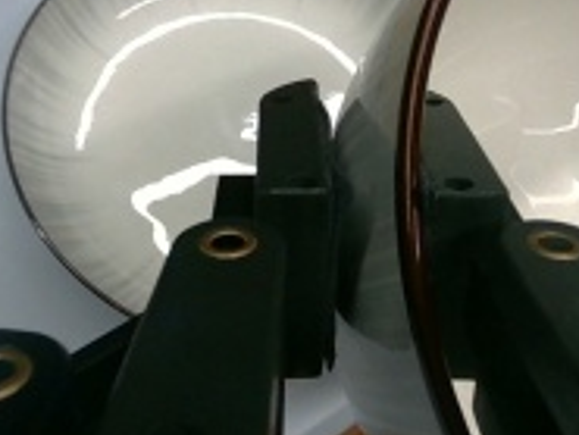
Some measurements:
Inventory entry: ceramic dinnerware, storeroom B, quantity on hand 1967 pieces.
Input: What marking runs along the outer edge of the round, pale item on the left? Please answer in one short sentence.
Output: A thin dark line runs along its outer edge.
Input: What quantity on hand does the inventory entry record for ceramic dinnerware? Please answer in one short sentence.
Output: The entry records 1967 pieces on hand.
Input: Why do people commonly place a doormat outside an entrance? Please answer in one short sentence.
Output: It allows people to wipe dirt and moisture from their shoes before entering.
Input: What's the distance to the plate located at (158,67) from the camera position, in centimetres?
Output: 27.5
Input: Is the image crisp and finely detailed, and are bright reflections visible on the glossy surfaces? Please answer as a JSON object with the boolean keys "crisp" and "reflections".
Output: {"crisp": false, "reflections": true}
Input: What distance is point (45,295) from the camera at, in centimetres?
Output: 23.8
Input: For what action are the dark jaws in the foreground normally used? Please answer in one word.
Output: Gripping
